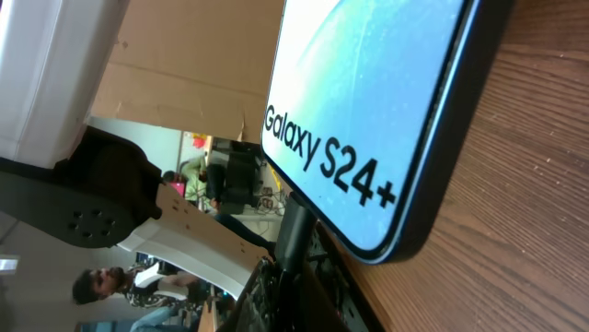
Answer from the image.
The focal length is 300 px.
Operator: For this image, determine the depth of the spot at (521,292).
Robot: 0.253 meters
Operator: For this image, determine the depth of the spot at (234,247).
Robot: 0.351 meters
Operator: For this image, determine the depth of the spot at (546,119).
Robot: 0.253 meters
